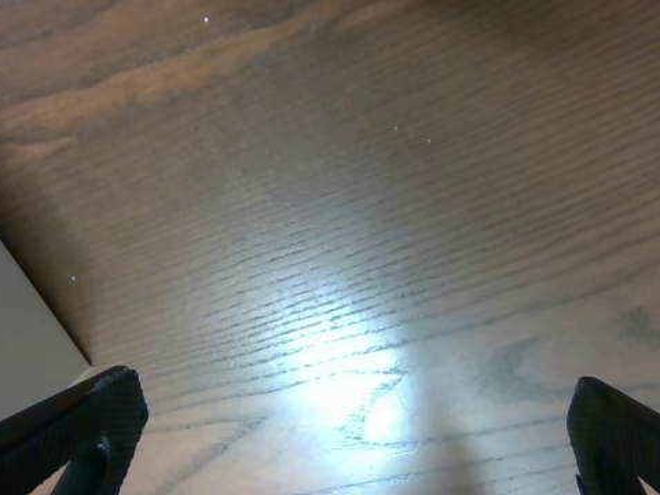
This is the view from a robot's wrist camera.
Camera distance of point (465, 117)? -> Around 206 mm
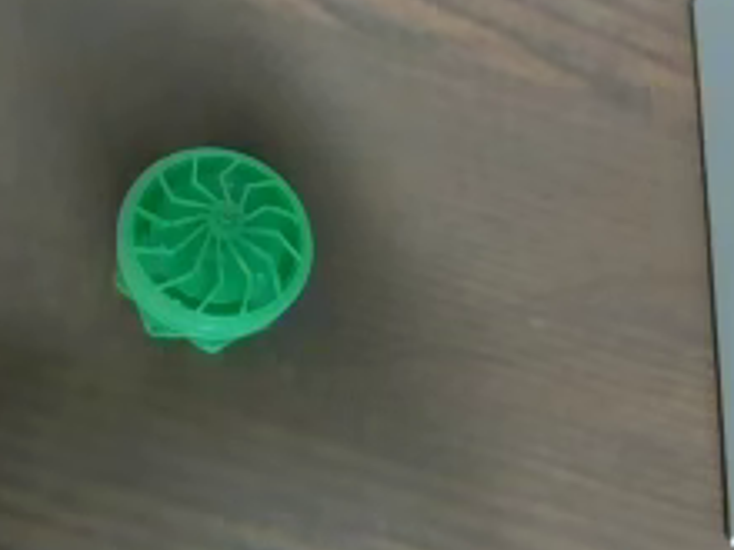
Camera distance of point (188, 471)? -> Around 283 mm
